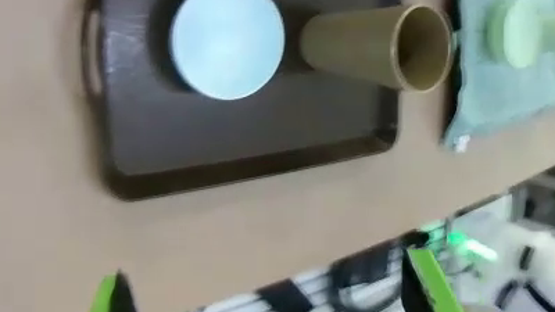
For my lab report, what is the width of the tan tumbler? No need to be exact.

71 mm wide.

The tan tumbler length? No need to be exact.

Looks like 168 mm.

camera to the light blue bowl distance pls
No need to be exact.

Looks like 495 mm.

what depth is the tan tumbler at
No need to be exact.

About 521 mm.

